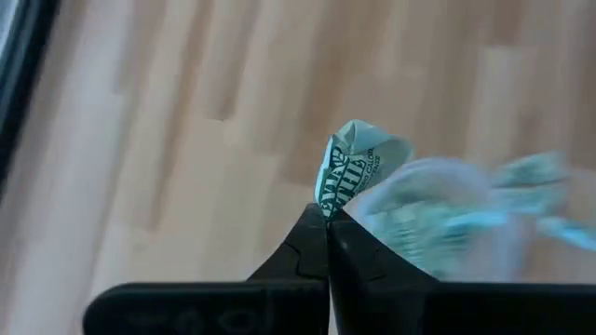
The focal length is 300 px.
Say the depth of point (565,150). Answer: 27.6 cm
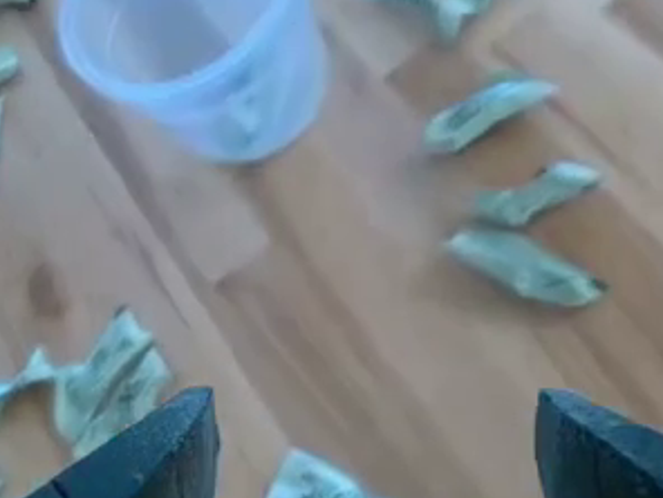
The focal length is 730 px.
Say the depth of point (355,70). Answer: 35.8 cm
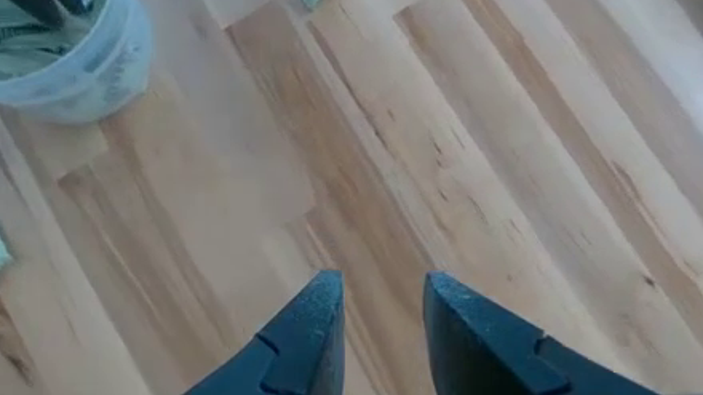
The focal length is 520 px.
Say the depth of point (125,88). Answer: 27.4 cm
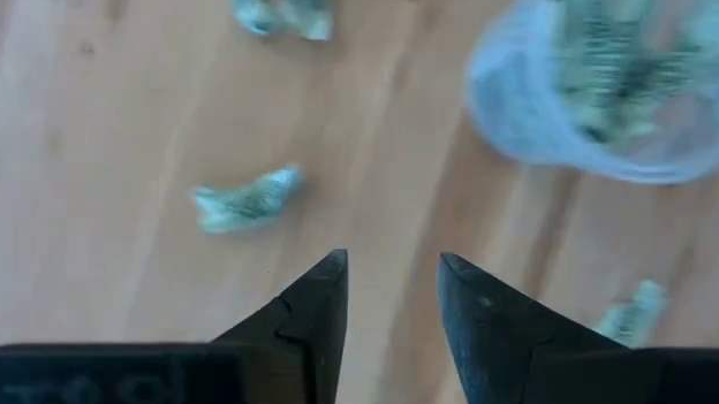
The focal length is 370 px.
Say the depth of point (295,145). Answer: 20.0 cm
